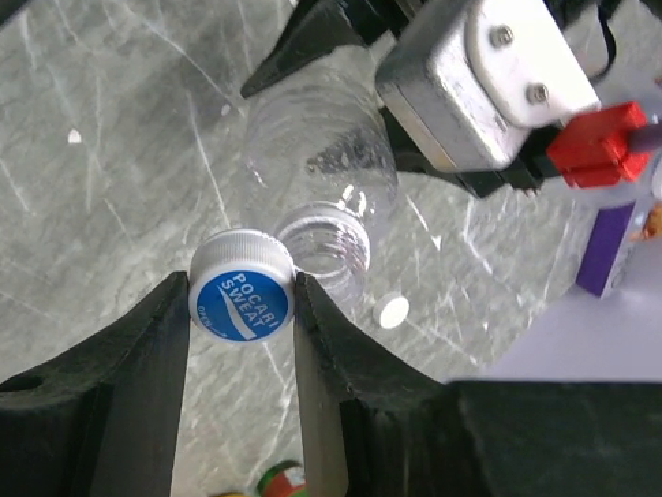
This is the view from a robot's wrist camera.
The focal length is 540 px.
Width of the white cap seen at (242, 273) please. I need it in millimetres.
27 millimetres
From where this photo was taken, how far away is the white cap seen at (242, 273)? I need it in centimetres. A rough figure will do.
14 centimetres
